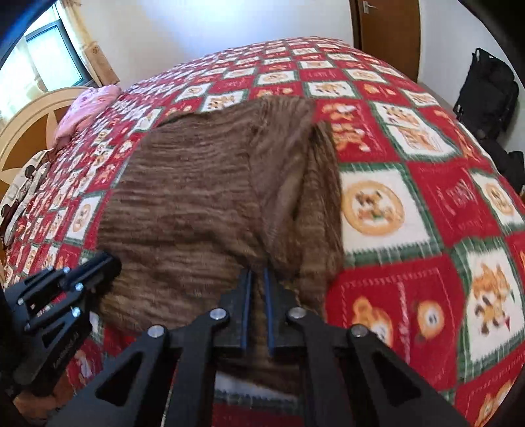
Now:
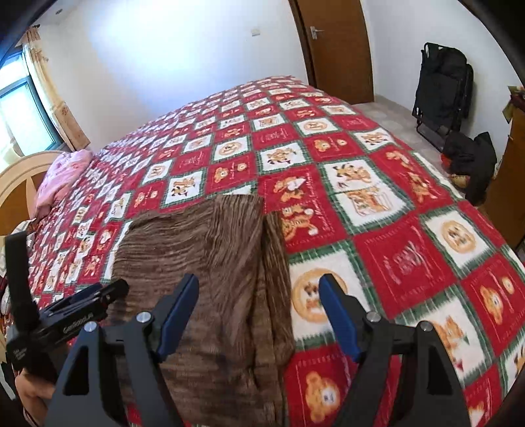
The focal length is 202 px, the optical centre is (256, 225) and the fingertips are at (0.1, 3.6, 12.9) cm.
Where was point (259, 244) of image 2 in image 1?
[310, 136]
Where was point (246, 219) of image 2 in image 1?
[297, 111]
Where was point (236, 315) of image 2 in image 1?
[281, 201]
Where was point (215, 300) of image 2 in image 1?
[255, 188]
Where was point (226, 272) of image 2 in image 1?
[271, 160]
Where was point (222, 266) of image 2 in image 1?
[267, 155]
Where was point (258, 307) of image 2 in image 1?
[307, 200]
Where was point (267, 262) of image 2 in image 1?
[317, 160]
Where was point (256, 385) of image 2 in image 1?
[297, 301]
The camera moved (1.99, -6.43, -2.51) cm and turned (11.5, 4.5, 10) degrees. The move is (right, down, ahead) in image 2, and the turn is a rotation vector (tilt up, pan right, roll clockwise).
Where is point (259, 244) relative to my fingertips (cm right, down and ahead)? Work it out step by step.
Match in image 1: (310, 136)
Lens distortion: too large to triangulate
Depth ≈ 19.2 cm
Right of the camera = (x − centre x) × depth ÷ focal length = (259 − 256) × 19.2 ÷ 202 = 0.3 cm
Down from the camera = (y − centre y) × depth ÷ focal length = (244 − 225) × 19.2 ÷ 202 = 1.8 cm
Offset = (right, down, depth) − fingertips = (0.3, 1.8, 19.2) − (0.1, 3.6, 12.9) = (0.2, -1.8, 6.3) cm
Between the fingers? no
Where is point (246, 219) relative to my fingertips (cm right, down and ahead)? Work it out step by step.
Match in image 1: (297, 111)
Lens distortion: too large to triangulate
Depth ≈ 20.9 cm
Right of the camera = (x − centre x) × depth ÷ focal length = (246 − 256) × 20.9 ÷ 202 = -1.0 cm
Down from the camera = (y − centre y) × depth ÷ focal length = (219 − 225) × 20.9 ÷ 202 = -0.6 cm
Offset = (right, down, depth) − fingertips = (-1.0, -0.6, 20.9) − (0.1, 3.6, 12.9) = (-1.1, -4.2, 8.0) cm
Between the fingers? no
